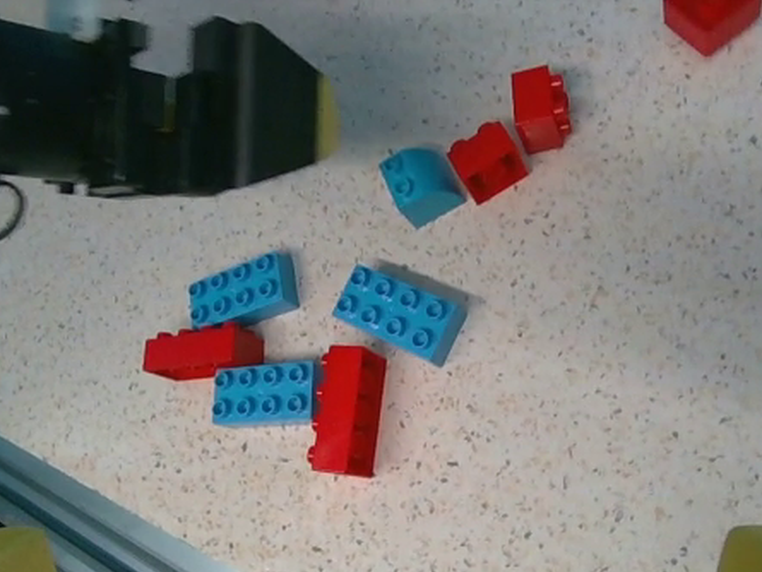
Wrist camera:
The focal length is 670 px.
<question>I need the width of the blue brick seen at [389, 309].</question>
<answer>~3.1 cm</answer>
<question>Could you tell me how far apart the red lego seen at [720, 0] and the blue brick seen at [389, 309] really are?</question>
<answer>~21.7 cm</answer>
